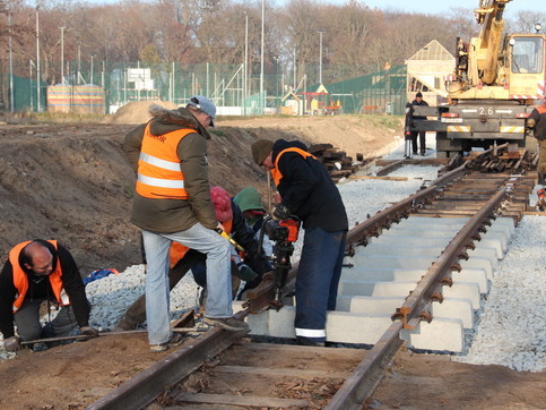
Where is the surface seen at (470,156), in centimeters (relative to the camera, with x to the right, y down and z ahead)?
(499, -121, 2117)

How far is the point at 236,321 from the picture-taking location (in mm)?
6262

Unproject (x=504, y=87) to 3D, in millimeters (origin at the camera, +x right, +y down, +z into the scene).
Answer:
(6226, -3143, 22558)

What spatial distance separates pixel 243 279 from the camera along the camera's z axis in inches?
291

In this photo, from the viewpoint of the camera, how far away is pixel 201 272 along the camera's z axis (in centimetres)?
708

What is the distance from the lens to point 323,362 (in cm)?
580

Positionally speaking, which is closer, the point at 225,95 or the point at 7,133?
the point at 7,133

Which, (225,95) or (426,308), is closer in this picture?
(426,308)

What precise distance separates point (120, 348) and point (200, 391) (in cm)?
117

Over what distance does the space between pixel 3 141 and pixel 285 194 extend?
8.94m

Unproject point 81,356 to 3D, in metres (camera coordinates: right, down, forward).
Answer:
(-1.36, 1.07, 5.99)

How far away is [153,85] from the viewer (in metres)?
55.0

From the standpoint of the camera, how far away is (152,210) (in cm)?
582

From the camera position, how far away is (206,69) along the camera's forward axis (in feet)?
185

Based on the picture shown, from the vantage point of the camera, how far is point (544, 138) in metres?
16.7

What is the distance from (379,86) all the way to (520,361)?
200ft

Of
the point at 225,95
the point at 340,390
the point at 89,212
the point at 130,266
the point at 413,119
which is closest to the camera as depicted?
the point at 340,390

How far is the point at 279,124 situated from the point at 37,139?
1873 centimetres

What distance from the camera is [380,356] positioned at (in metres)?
5.50

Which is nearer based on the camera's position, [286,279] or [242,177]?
[286,279]

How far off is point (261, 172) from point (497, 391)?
15551 mm

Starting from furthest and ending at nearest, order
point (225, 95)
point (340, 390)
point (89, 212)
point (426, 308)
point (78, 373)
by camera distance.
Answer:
point (225, 95) → point (89, 212) → point (426, 308) → point (78, 373) → point (340, 390)

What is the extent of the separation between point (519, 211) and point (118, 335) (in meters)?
7.99
